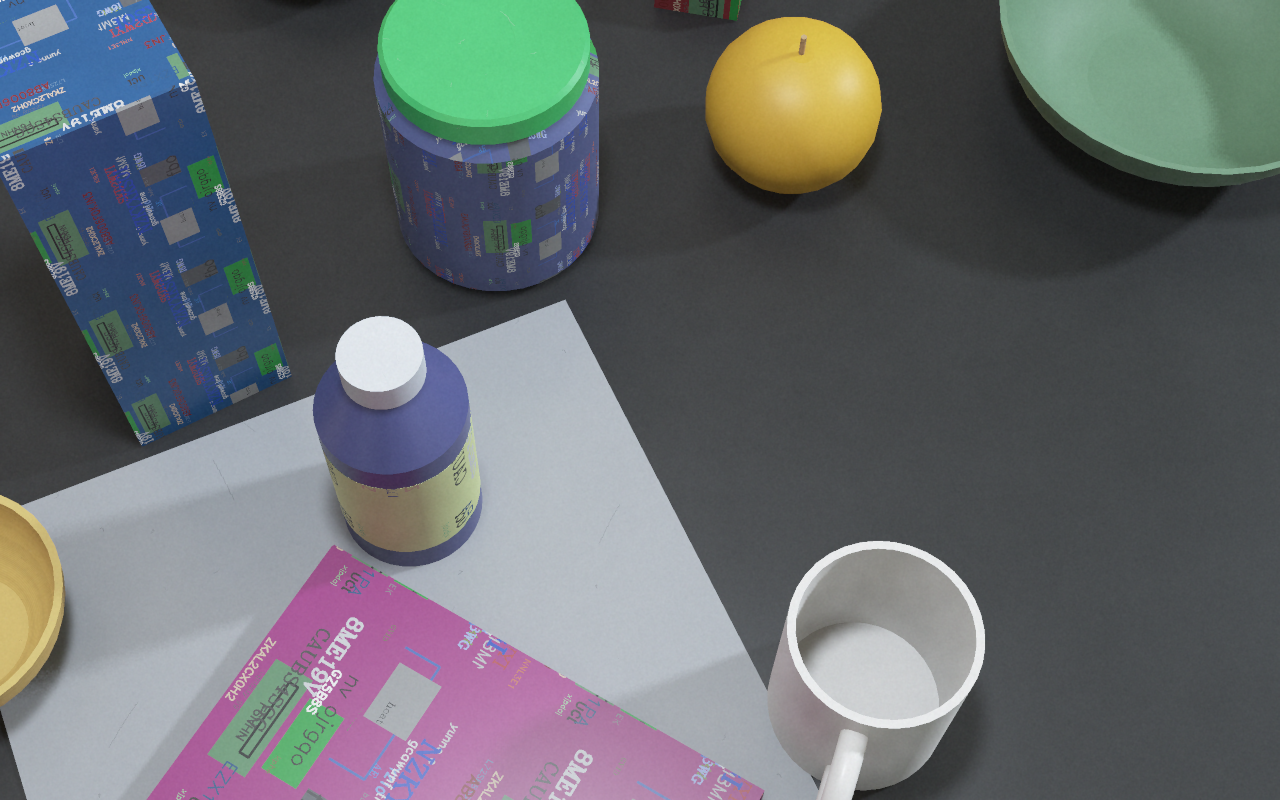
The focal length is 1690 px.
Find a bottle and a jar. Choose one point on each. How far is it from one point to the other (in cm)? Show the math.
Bottle: at (399, 443), depth: about 59.4 cm
Jar: at (491, 136), depth: about 64.0 cm
Difference across the image: about 11.9 cm
Depth difference = 64.0 - 59.4 = 4.6 cm
Total distance = sqrt(difference across the image^2 + depth difference^2) = sqrt(11.9^2 + 4.6^2) = 12.8 cm
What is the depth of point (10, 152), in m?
0.526
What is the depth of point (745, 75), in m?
0.715
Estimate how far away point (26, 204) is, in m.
0.547
